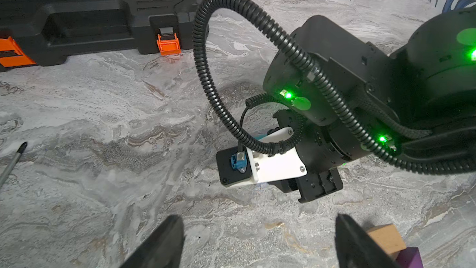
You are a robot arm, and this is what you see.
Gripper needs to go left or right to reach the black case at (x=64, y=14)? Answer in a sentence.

Relative to my fingers, the black case at (x=64, y=14) is on my left.

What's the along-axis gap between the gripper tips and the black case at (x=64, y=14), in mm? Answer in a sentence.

Moving straight along its axis, the tool tip reaches the level of the black case at (x=64, y=14) after 304 mm.

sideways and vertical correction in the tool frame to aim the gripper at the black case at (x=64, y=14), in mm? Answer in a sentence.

To center the black case at (x=64, y=14) on the tool axis, the gripper moves 309 mm to the left and 51 mm up.

